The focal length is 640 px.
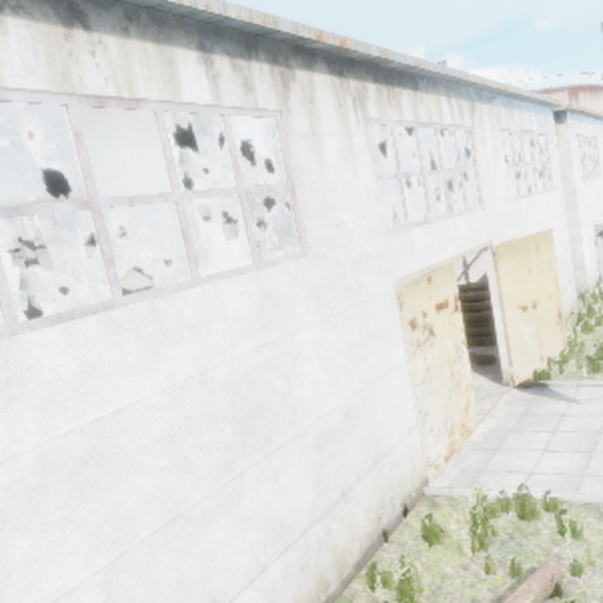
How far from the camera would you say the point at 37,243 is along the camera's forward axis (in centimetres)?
5628

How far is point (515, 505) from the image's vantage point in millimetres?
10231

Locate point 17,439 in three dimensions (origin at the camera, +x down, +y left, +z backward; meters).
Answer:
(1.16, 2.31, -5.92)

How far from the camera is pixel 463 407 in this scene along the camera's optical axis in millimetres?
13659

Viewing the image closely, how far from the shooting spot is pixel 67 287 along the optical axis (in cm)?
2542

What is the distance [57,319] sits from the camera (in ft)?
20.9

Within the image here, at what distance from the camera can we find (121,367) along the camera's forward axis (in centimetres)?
680

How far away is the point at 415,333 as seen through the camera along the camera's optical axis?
12.0 metres

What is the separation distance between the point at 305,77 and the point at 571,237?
19.9m

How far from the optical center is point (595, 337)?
1917 cm

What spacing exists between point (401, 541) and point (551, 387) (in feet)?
25.0

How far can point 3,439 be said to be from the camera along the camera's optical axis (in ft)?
19.1

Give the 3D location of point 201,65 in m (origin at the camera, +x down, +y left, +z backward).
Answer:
(-2.84, 1.13, -8.05)

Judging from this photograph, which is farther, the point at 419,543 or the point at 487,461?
the point at 487,461

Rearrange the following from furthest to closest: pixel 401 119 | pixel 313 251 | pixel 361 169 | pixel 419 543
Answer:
1. pixel 401 119
2. pixel 361 169
3. pixel 419 543
4. pixel 313 251

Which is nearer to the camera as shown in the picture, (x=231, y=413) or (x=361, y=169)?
(x=231, y=413)

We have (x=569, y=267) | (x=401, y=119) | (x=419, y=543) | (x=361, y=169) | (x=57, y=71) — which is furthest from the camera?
(x=569, y=267)

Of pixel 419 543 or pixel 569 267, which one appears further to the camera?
pixel 569 267

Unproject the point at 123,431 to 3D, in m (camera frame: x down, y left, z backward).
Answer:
(1.28, 1.68, -6.75)

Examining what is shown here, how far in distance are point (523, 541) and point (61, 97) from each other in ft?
28.0

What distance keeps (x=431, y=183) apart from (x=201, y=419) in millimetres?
20773

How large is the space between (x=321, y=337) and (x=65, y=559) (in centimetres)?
453

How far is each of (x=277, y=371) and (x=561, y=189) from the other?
18.6 m
